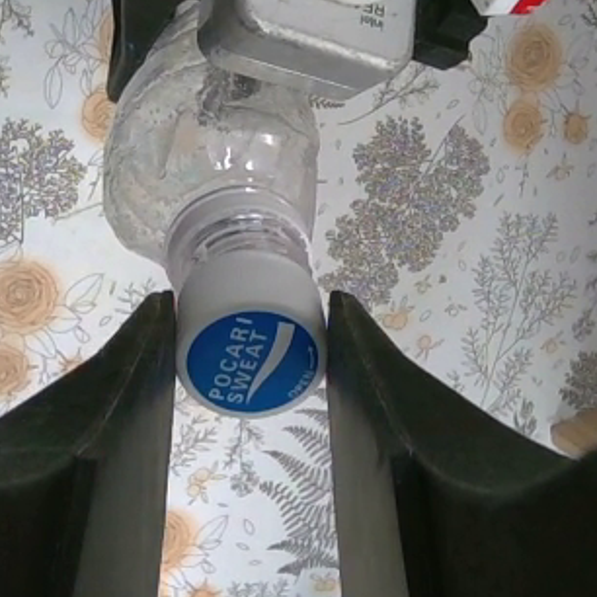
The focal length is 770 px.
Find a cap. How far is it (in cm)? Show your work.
Location: (250, 318)
Opposite edges: (251, 250), (251, 416)
Size in the image = 416 - 250 = 166 px
Physical size ≈ 3.1 cm
Distance from the camera = focal length · physical size / size in the image = 770 · 3.1 / 166 = 14.4 cm
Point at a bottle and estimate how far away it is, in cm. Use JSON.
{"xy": [211, 151], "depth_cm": 17.1}
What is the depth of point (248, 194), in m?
0.160
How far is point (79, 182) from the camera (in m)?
0.399
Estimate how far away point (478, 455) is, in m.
0.074
